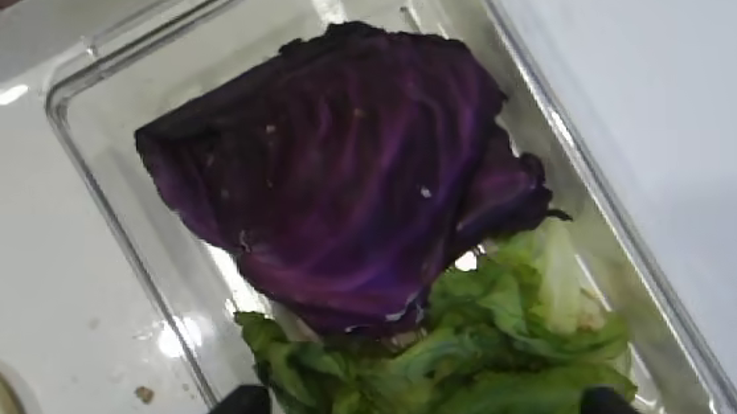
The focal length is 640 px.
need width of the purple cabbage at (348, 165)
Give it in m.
~0.105 metres
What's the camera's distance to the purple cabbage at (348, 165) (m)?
~0.197 metres
